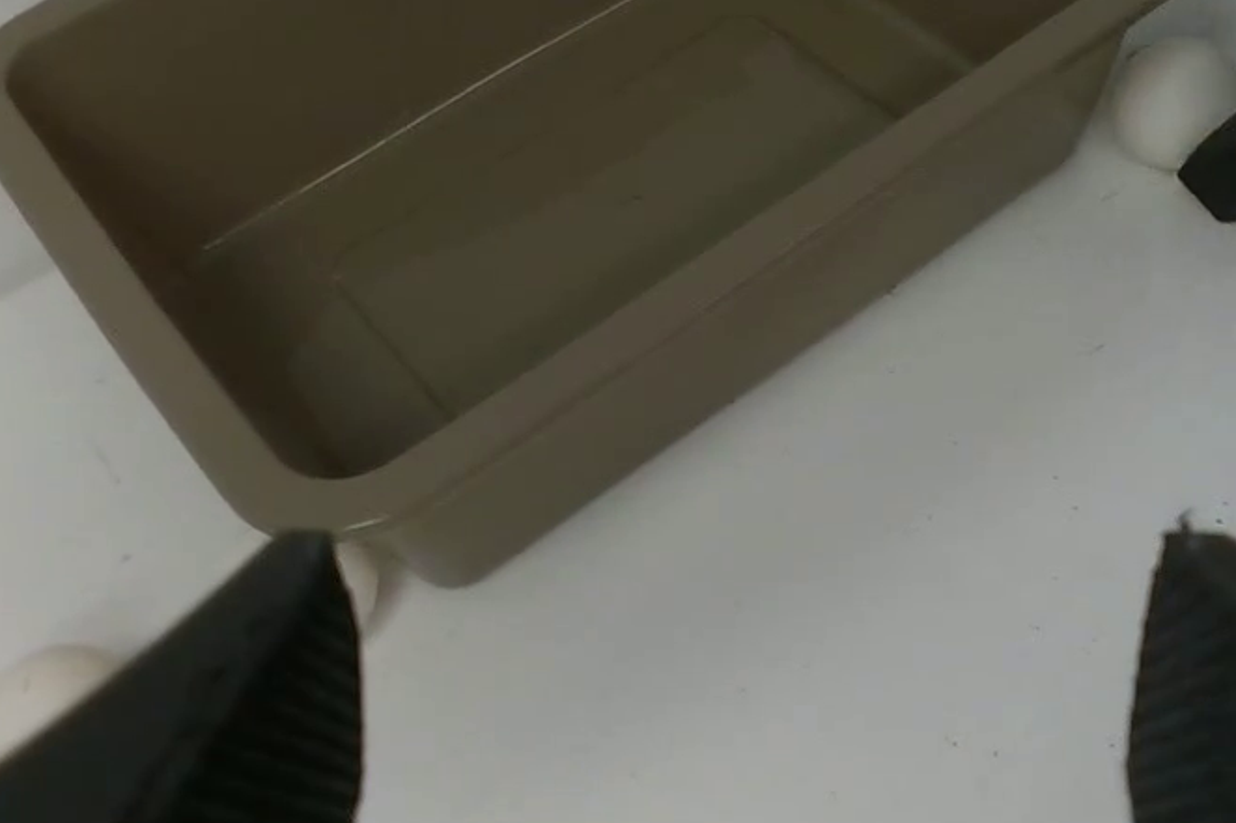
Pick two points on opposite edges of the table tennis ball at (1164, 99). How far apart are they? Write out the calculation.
Actual size ≈ 4.1 cm
Endpoints: (1121, 143), (1216, 48)
Size in pixels = sqrt((1216 - 1121)^2 + (143 - 48)^2) = 134 px
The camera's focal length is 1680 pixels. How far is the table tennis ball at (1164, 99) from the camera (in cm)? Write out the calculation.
Distance = focal length * actual size / size in pixels = 1680 * 4.1 / 134 = 51.4 cm
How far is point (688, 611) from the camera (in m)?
0.437
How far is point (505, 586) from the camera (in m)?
0.447
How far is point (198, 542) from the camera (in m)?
0.488
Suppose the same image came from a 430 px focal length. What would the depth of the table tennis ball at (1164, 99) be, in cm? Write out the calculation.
Distance = focal length * actual size / size in pixels = 430 * 4.1 / 134 = 13.2 cm
